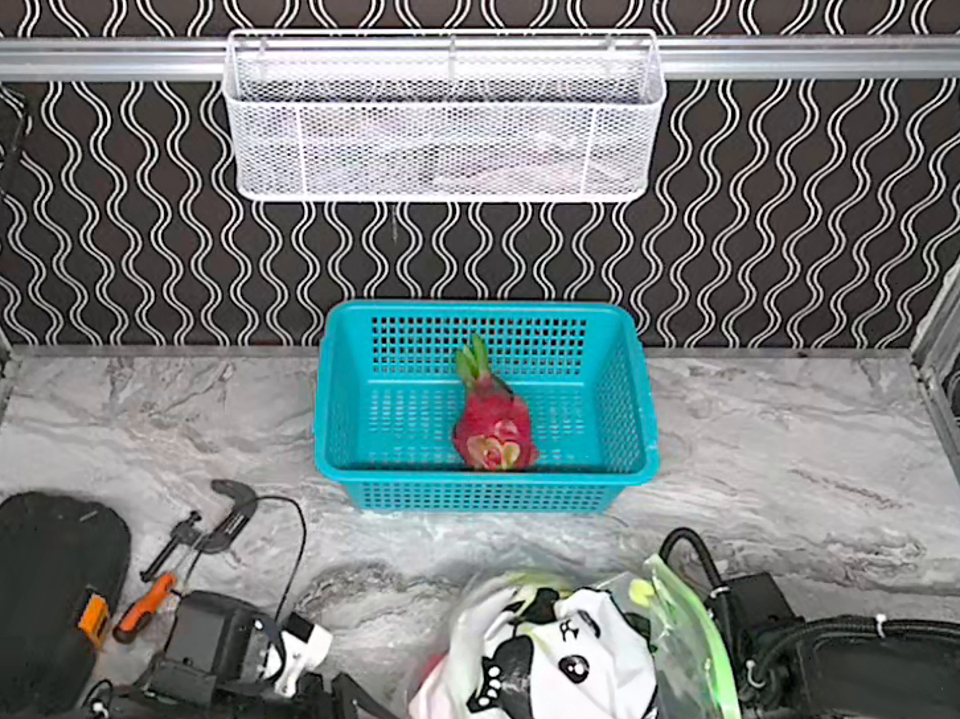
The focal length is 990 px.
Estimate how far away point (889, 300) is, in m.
1.22
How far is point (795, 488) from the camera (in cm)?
110.6
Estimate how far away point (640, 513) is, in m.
1.08
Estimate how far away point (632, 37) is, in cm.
96.9
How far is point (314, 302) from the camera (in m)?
1.22
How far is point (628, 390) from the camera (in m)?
1.06
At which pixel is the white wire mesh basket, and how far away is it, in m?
(437, 120), 1.053 m
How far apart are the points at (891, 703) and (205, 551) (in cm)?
67.4
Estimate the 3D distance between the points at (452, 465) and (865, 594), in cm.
45.3
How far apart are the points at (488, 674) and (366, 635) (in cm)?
21.4
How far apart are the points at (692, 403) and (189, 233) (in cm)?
63.0
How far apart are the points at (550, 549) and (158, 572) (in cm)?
41.4
